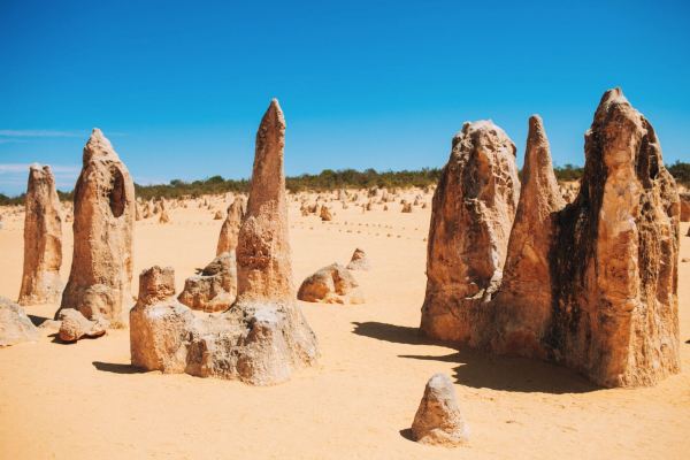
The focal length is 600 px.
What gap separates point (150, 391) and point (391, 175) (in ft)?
161

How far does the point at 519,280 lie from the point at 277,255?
3.43 meters

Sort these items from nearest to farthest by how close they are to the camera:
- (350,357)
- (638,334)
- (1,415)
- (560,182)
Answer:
(1,415) < (638,334) < (350,357) < (560,182)

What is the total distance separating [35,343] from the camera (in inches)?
336

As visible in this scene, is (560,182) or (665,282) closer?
(665,282)

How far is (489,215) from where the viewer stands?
376 inches

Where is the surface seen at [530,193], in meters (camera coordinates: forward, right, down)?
(8.57, 2.65, -0.52)

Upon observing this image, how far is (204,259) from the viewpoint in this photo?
19.4 m

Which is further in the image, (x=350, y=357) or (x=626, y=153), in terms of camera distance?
(x=350, y=357)

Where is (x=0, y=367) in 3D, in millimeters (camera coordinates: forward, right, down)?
(7438, -4258, 1699)

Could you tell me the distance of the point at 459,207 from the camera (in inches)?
378

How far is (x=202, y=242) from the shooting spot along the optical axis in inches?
909

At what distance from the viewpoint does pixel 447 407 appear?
5.53 meters

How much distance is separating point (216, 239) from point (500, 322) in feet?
54.3

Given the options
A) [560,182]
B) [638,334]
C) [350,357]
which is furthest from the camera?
[560,182]

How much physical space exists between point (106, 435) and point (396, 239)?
18460mm

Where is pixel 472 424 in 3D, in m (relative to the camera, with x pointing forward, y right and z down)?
(6.14, 1.30, 1.99)

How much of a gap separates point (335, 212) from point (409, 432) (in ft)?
86.7

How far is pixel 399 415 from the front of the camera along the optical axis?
6344mm

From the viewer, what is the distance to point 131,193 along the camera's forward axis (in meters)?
10.5

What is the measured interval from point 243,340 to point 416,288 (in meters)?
8.39

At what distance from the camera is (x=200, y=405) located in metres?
6.26

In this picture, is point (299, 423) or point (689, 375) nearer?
point (299, 423)
